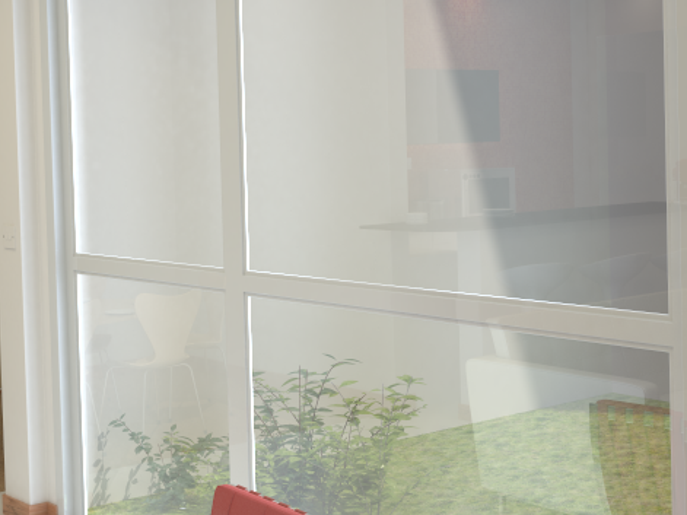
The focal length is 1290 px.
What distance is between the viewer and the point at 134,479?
219 inches

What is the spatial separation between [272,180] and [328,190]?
32 cm

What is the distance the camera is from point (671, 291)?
11.3 ft

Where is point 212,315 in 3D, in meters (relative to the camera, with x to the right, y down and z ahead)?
(-0.51, 0.23, 5.03)

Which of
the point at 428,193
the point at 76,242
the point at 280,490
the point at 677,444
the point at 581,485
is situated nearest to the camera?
the point at 677,444

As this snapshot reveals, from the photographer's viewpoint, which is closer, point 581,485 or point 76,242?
point 581,485

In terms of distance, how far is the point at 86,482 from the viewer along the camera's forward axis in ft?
19.3

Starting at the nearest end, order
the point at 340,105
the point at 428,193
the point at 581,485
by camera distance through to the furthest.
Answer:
the point at 581,485, the point at 428,193, the point at 340,105

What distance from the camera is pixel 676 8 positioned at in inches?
131

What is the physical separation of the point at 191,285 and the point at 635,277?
6.91 feet

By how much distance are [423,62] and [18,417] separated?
300cm

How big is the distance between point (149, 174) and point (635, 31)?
2.44 m

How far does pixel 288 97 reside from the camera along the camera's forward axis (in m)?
4.57

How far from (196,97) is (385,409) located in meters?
1.50

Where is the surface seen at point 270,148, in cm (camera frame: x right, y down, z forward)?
(-26, -40, 466)

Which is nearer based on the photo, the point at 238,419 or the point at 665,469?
the point at 665,469

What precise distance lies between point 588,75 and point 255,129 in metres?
1.52

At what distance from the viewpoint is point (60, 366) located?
5.88 meters

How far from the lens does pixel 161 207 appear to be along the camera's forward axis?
5.24 metres

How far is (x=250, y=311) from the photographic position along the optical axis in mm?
4835

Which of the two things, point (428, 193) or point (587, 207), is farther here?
point (428, 193)

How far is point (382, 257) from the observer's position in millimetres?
4260

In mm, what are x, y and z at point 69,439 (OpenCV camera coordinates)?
(-1265, 840, 5930)
